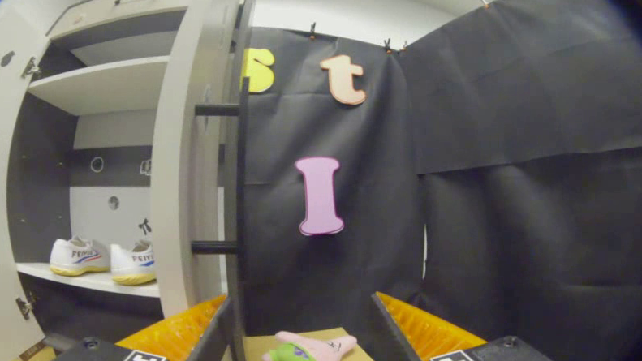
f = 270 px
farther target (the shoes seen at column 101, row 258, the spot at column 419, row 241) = The spot at column 419, row 241
